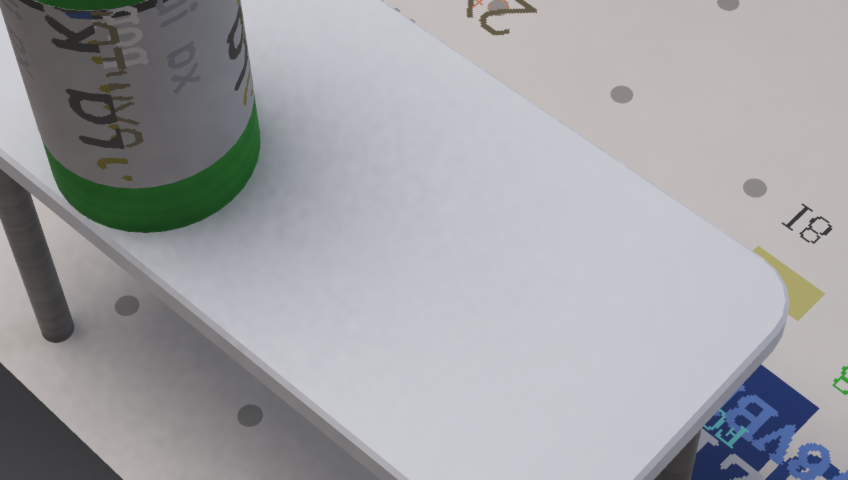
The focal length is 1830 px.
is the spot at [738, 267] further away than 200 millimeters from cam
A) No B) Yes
B
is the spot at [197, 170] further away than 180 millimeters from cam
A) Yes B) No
A
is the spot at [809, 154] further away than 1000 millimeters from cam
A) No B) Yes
A
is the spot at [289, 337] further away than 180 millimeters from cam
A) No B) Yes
B
